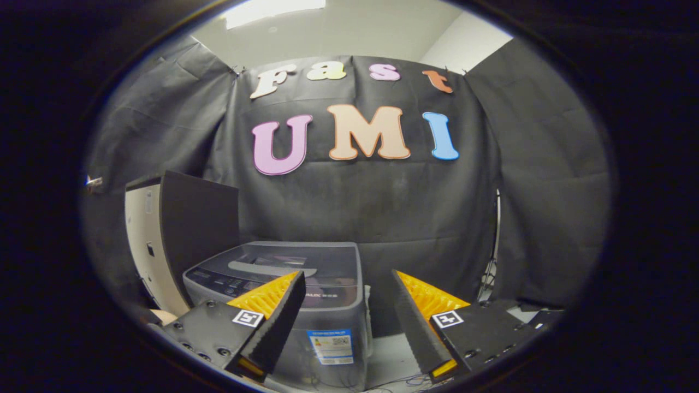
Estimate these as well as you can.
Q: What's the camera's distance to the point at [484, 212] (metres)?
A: The camera is 0.71m from the point at [484, 212].
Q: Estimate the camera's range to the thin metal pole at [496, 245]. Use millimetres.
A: Approximately 730mm.
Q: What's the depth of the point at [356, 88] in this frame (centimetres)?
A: Estimated at 71cm.
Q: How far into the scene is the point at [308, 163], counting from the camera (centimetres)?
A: 69cm, roughly.
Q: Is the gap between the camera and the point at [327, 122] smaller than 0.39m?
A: No.
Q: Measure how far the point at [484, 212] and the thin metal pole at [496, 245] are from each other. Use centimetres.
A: About 26cm, straight-line.
